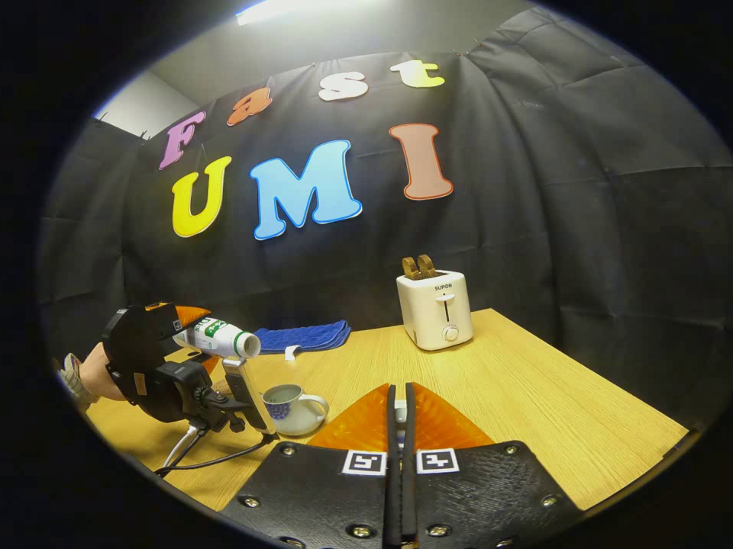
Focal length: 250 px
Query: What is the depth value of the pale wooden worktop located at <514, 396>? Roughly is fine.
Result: Approximately 9 inches.
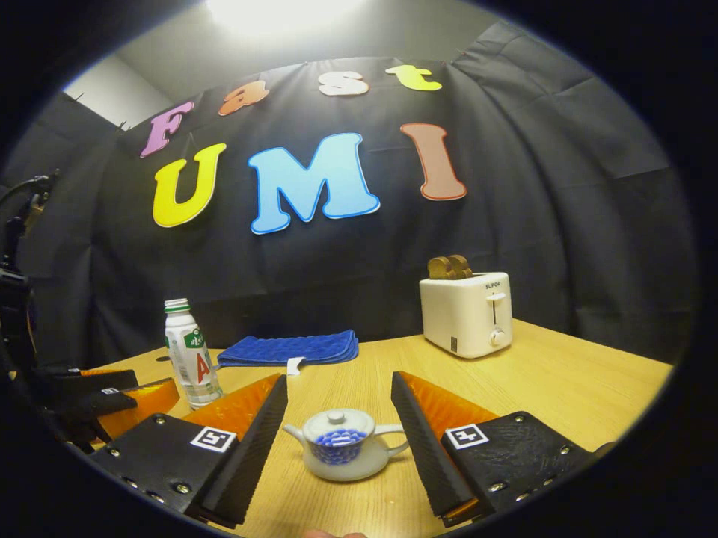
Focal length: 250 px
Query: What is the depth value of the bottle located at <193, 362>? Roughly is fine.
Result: Approximately 9 inches.
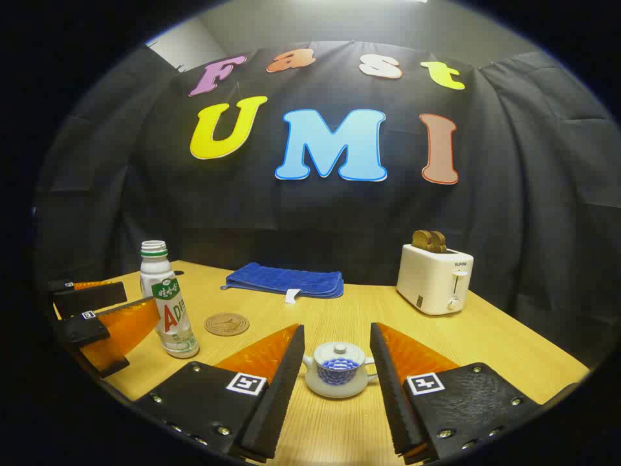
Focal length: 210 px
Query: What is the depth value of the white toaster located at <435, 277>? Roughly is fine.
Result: Approximately 15 inches.
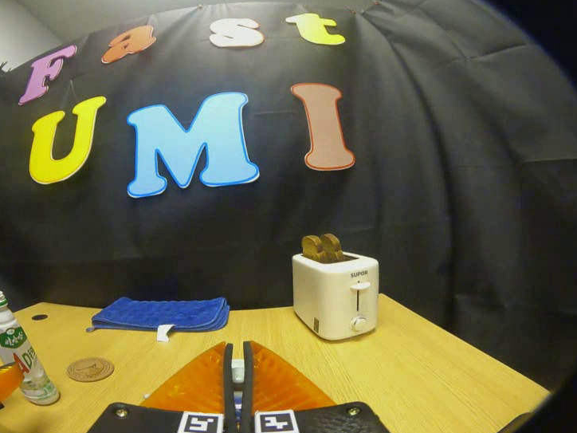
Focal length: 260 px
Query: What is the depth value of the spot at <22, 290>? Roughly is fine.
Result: Approximately 18 inches.
